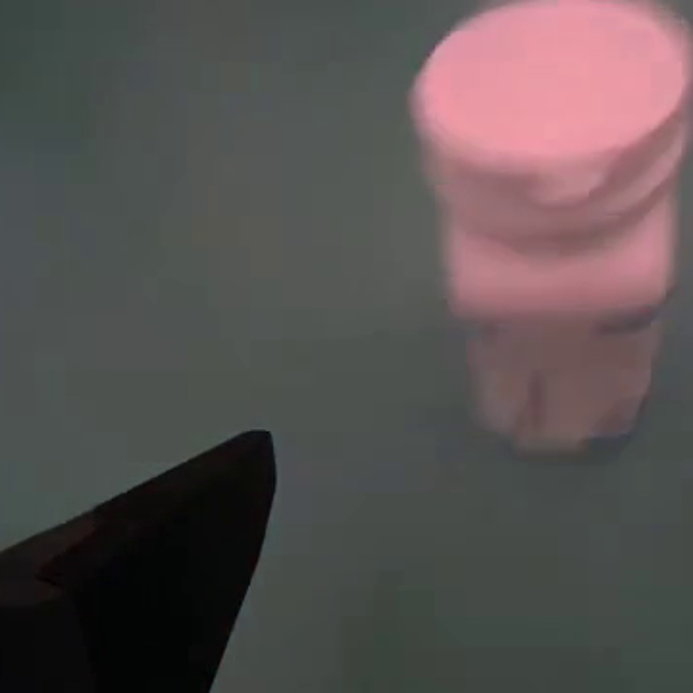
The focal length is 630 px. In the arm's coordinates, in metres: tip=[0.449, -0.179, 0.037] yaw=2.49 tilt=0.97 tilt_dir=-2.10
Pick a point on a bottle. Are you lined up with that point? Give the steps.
Bottle: at (561, 212)
Going straight down, the gripper lands at: (515, 531)
Offset right in the image ~ 0.014 m
Offset up in the image ~ 0.021 m
Image right, in the arm's axes = (cos(yaw), sin(yaw)) = (cos(2.49), sin(2.49)) = (-0.795, 0.606)
Image up, in the arm's axes = (-sin(yaw), cos(yaw)) = (-0.606, -0.795)
Move = offset right * image right + offset up * image up = 0.014 * (-0.795, 0.606) + 0.021 * (-0.606, -0.795) = (-0.024, -0.008) m
Target = tip + move = (0.449, -0.179) + (-0.024, -0.008) = (0.425, -0.187) m
Distance to move = sqrt((-0.024)**2 + (-0.008)**2) = 0.025 m
Lined up (within 0.02 m)? 0.025 >= 0.02, so no
